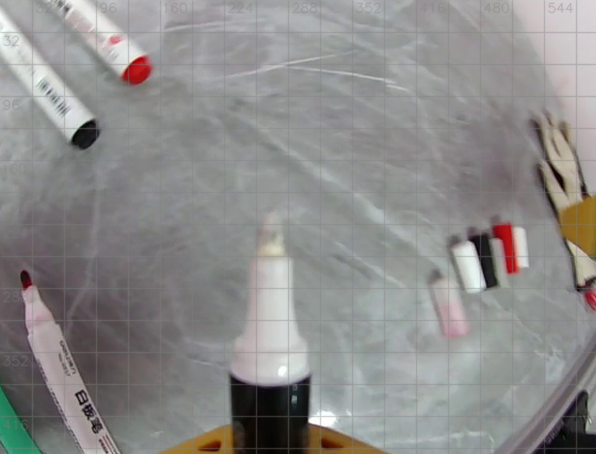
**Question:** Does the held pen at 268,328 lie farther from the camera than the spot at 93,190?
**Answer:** No

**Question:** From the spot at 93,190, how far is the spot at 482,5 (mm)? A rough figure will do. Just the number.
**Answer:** 483

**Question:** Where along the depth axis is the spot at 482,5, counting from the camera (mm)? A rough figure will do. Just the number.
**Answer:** 373

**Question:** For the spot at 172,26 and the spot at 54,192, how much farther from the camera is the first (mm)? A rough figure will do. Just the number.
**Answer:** 40

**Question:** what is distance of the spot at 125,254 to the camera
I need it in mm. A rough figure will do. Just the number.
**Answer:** 150

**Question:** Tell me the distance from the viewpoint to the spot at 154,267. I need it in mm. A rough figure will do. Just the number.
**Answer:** 155

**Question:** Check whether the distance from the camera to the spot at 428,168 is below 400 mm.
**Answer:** Yes

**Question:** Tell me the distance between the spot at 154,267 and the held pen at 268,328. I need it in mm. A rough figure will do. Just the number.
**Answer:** 112

